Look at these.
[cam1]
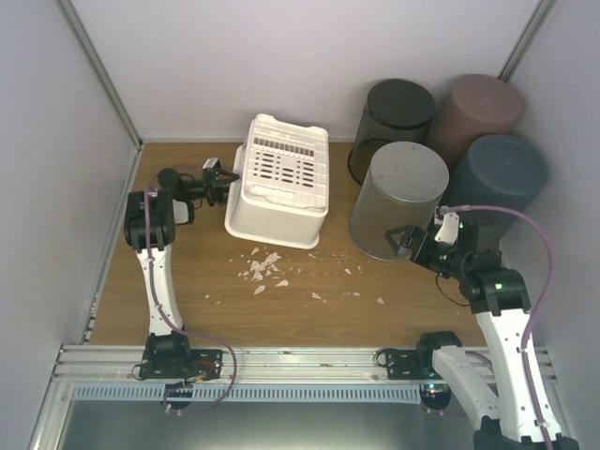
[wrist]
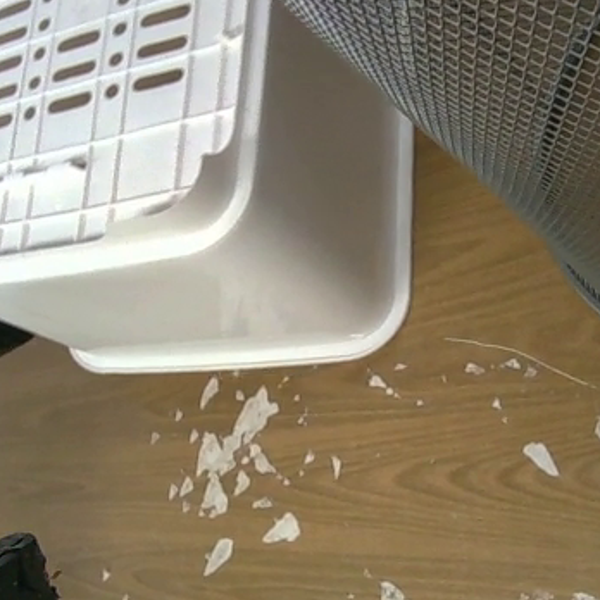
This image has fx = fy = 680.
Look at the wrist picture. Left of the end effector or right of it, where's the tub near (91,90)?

Left

